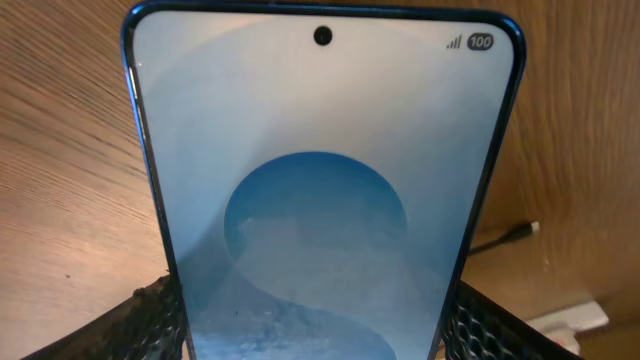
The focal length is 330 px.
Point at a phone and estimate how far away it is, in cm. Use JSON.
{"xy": [321, 110], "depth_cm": 6.6}
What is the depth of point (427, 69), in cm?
6.2
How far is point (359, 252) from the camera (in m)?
0.082
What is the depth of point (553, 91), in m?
0.156
